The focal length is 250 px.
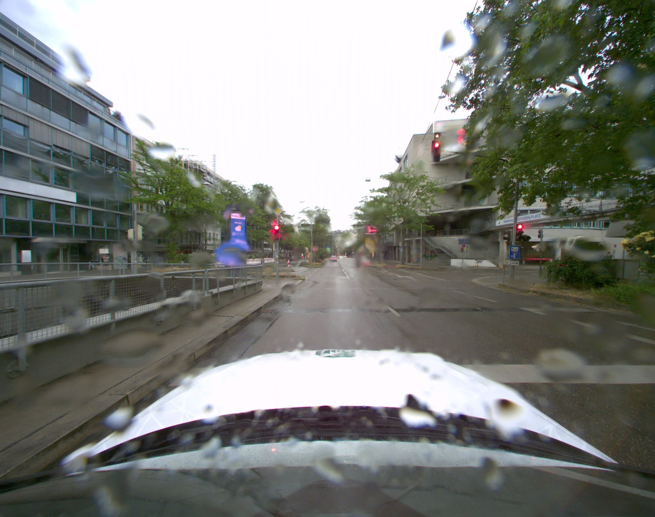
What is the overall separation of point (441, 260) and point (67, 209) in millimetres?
47918

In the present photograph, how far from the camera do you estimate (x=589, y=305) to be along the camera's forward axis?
7.54 metres

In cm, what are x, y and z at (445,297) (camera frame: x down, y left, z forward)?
(151, -432, 934)

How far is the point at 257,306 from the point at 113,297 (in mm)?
4003

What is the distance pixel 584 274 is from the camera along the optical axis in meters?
9.34

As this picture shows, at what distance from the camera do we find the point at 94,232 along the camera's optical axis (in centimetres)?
2413

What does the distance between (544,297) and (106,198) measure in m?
35.9

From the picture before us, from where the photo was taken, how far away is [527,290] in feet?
34.1

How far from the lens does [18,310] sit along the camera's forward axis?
247 cm

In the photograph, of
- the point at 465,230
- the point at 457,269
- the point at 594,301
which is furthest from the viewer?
the point at 465,230

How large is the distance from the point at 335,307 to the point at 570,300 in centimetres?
811

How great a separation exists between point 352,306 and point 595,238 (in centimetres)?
4417

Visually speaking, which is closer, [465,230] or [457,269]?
[457,269]

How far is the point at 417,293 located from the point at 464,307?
3.29 meters

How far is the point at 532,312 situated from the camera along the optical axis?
6.65 meters

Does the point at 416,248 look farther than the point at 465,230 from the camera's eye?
Yes

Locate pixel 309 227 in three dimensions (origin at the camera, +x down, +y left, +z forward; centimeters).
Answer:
(-589, 451, 5004)

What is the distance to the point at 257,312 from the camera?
694 centimetres

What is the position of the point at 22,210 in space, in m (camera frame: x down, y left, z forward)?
(-3.55, 23.88, 18.89)

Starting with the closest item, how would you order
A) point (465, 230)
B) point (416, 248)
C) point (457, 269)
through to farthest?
point (457, 269) < point (465, 230) < point (416, 248)

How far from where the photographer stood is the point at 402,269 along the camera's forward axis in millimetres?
31489

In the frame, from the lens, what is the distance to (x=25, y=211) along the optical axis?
62.4 feet

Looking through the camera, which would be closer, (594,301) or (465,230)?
(594,301)
